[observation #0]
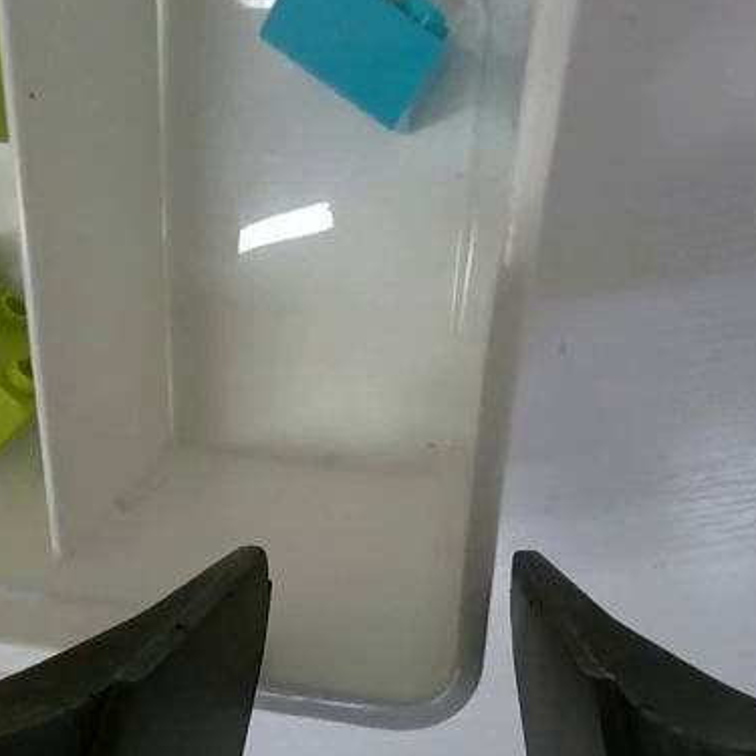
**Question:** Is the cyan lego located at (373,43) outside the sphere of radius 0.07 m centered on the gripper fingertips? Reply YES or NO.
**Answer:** YES

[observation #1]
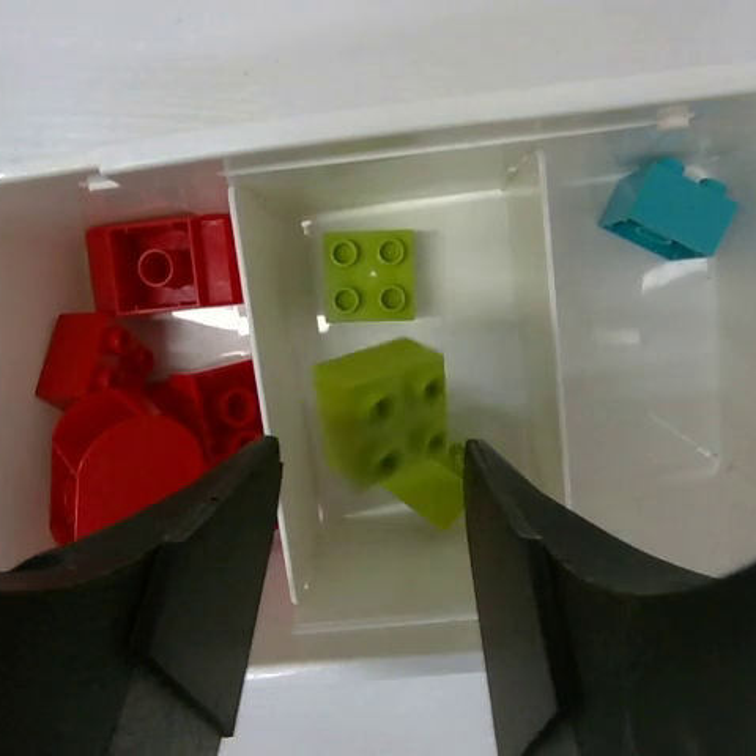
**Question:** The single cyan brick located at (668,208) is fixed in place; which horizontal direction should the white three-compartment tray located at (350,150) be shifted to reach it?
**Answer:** Right

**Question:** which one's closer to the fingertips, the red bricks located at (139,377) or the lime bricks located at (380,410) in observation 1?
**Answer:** The lime bricks

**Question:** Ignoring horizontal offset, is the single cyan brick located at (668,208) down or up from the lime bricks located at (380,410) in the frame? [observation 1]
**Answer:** Up

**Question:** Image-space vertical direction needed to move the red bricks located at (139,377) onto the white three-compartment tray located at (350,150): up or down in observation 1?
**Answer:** Up

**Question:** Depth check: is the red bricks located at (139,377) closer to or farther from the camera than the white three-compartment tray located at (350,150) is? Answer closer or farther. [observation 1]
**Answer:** Farther

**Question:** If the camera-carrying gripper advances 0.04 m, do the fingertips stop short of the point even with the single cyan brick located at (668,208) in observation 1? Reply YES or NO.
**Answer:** YES

